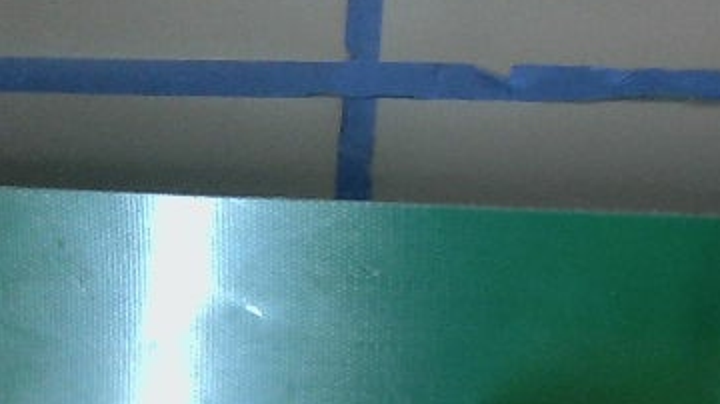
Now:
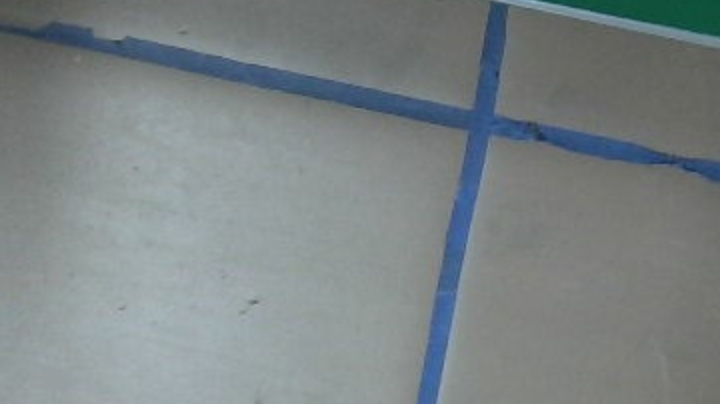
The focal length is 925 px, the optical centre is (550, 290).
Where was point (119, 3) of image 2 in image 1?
out of view
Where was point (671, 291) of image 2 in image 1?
out of view
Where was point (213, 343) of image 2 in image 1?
out of view
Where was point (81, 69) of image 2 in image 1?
out of view
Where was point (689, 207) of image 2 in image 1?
out of view
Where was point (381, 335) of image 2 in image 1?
out of view
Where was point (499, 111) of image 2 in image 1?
out of view
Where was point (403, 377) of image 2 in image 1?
out of view
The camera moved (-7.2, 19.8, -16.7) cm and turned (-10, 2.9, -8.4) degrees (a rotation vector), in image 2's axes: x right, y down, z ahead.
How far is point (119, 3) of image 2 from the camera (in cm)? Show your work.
Same point in image 1: out of view, so can't triangulate
Depth by eye ≈ 44.1 cm
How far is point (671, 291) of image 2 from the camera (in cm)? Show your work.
Same point in image 1: out of view, so can't triangulate
Depth by eye ≈ 45.0 cm
